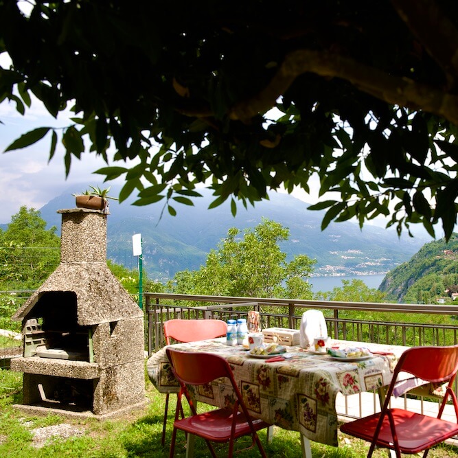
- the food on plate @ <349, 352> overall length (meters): 0.25
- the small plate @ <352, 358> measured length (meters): 0.25
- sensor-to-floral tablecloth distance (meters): 3.84
